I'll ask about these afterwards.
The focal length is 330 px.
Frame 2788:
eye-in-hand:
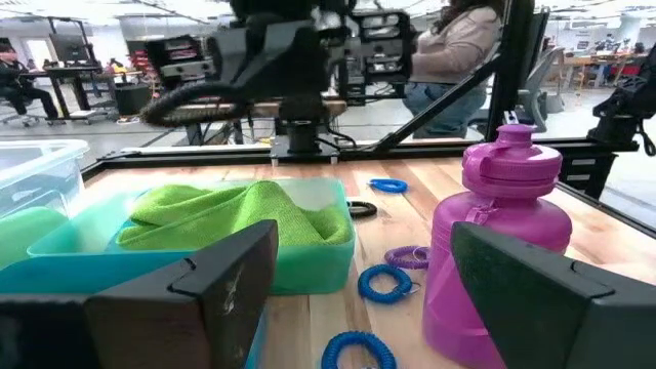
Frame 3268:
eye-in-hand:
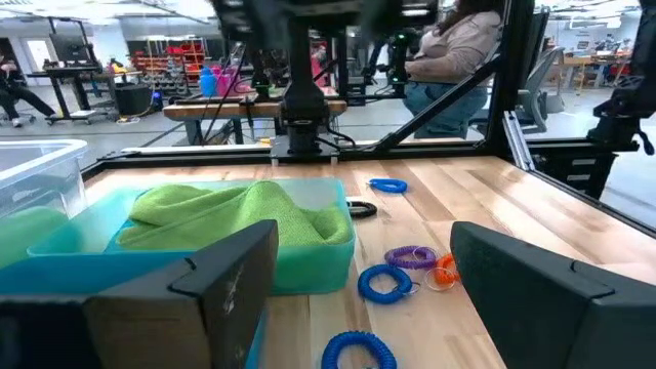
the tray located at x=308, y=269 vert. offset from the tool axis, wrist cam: 10.9 centimeters down.
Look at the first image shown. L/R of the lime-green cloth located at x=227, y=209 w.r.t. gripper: Left.
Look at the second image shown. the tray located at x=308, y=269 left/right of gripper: Left.
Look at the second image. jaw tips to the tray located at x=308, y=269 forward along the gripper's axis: 15.2 centimeters.
